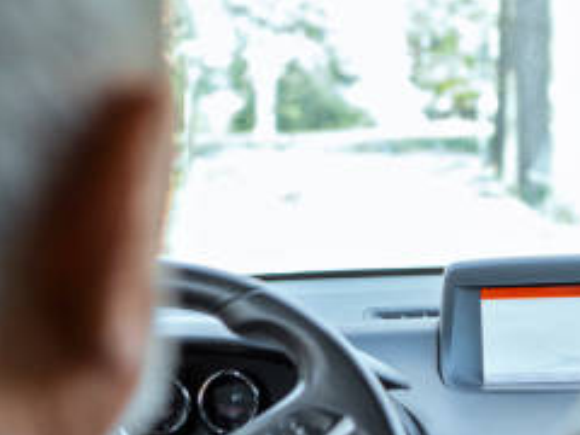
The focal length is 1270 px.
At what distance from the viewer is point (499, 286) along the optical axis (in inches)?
99.2

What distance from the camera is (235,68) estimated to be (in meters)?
3.44

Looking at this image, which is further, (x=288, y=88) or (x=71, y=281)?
(x=288, y=88)

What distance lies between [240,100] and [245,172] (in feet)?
0.66

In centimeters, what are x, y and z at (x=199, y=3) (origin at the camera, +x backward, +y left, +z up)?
(-333, 24, 57)

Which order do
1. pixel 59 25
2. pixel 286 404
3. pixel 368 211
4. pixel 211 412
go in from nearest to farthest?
pixel 59 25 < pixel 286 404 < pixel 211 412 < pixel 368 211

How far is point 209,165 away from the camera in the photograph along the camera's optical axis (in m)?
3.49

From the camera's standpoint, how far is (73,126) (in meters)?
0.61

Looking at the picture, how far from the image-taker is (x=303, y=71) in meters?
3.58

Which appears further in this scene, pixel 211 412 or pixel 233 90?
pixel 233 90

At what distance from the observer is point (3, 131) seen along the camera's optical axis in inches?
22.9

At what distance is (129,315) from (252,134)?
2.84 m

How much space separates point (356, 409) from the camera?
6.26 ft

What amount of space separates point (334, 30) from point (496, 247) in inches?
32.0

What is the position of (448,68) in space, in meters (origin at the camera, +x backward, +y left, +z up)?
(-3.65, -0.46, 0.43)

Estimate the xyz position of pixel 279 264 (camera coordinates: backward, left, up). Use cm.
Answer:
(-303, 3, -11)

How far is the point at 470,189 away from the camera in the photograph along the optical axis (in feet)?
11.5

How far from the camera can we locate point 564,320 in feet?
8.33

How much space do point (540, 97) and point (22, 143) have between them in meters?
3.06

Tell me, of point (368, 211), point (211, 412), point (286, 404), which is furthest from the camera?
point (368, 211)

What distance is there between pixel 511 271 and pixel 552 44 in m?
1.15

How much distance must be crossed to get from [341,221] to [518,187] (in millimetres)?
554

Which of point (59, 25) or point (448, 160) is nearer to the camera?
point (59, 25)
